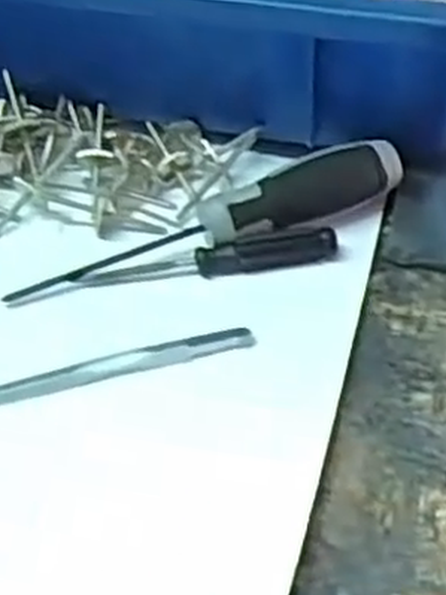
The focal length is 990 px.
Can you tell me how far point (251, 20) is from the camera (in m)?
0.344

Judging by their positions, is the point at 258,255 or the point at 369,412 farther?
the point at 258,255

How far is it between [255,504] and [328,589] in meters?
0.142

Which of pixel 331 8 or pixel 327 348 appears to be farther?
pixel 327 348

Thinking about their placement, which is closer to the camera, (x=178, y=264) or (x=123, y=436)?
(x=178, y=264)

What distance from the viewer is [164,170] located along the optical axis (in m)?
0.388

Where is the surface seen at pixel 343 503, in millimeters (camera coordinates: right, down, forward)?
(34, 58, 287)

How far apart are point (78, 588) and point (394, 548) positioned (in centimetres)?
17.7

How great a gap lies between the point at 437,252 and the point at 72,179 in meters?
0.146

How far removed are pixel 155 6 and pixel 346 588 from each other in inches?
8.17

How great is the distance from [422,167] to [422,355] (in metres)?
0.094

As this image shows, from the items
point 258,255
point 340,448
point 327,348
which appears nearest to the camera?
point 340,448

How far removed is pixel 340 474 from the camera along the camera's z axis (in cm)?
29.4

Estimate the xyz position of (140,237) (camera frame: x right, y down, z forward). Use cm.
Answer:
(-3.1, -2.2, 37.1)

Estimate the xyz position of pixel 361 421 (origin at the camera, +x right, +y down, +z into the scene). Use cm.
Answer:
(4.3, 3.8, 30.7)

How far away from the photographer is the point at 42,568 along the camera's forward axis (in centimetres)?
41.4

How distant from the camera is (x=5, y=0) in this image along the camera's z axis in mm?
373

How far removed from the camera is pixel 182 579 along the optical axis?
0.411 meters

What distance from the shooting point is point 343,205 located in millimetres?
359

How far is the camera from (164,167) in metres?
0.388

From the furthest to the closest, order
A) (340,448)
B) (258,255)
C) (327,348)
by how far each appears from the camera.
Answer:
1. (327,348)
2. (258,255)
3. (340,448)

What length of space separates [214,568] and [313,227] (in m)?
0.148

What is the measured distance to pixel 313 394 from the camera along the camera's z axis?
402mm
